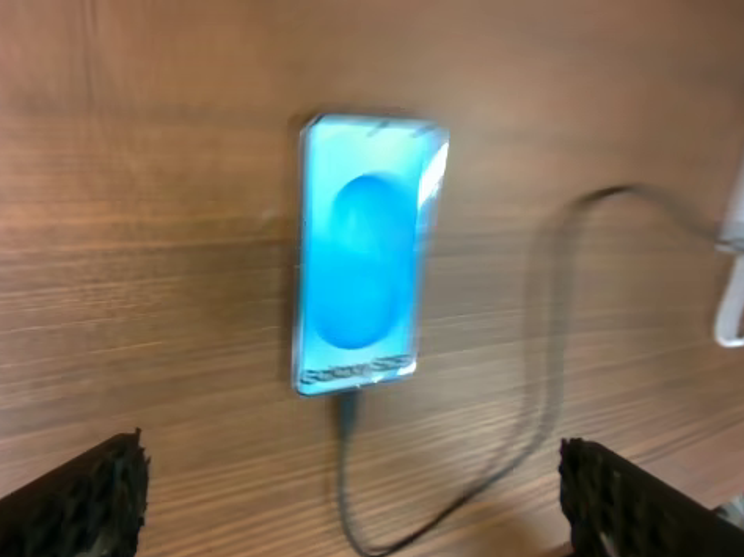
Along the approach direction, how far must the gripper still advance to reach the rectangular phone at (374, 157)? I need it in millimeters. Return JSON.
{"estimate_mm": 178}
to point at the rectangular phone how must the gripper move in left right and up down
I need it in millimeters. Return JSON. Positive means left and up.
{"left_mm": -6, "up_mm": 18}
